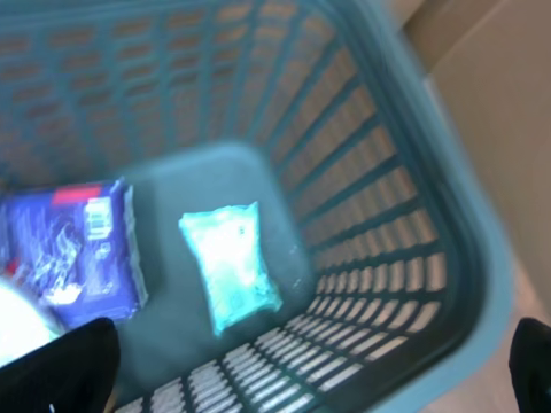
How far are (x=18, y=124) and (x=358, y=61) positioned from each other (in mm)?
259

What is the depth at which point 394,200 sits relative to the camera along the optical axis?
0.941ft

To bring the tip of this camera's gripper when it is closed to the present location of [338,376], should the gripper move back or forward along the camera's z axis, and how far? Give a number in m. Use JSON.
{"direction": "forward", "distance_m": 0.139}

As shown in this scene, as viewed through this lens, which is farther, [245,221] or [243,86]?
[245,221]

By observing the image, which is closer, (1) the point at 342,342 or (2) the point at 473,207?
(2) the point at 473,207

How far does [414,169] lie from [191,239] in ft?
0.865

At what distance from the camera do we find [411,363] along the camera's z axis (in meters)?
0.212

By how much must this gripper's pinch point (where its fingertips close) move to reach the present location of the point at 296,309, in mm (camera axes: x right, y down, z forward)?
(18, 83, 331)

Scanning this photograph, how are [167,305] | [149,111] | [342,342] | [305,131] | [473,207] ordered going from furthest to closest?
[167,305] → [305,131] → [149,111] → [342,342] → [473,207]

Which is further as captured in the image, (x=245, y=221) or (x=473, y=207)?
(x=245, y=221)

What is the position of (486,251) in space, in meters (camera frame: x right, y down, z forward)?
(0.133, 0.029, 0.223)

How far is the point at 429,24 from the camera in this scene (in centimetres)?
64.1

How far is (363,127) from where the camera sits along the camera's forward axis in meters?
0.293

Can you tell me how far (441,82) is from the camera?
0.648 meters

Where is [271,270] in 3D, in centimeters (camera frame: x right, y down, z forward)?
(-0.4, 7.4, 43.8)

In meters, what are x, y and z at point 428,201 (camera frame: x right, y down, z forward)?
(0.108, -0.004, 0.255)

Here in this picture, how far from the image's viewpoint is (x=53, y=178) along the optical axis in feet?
1.260

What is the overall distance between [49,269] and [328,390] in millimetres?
264

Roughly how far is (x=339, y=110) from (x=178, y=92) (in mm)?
141

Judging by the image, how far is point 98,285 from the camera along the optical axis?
0.348 metres

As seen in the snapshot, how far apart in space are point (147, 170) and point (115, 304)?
0.511 ft

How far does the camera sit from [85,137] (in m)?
0.343

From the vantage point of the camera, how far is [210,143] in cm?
45.0

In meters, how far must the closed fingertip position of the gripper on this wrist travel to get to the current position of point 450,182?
0.181

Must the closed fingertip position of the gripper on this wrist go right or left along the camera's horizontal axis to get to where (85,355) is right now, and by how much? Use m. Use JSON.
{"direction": "left", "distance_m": 0.050}

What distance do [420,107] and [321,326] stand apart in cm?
21.3

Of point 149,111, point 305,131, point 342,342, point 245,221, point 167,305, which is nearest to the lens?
point 342,342
